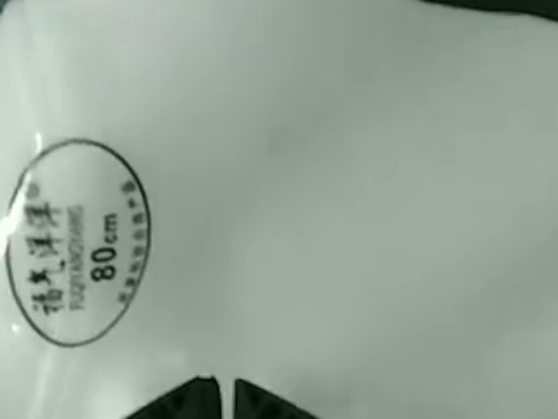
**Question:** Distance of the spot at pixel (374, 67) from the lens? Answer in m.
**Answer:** 0.129 meters

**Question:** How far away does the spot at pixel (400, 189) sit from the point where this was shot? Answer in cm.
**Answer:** 14.0 centimeters

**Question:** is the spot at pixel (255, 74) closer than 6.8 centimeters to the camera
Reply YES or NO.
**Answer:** NO

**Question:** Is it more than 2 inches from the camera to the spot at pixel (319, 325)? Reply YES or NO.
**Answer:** YES

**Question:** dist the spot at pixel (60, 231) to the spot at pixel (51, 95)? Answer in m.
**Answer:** 0.021 meters

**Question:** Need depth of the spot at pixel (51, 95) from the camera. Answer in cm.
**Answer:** 12.0 centimeters

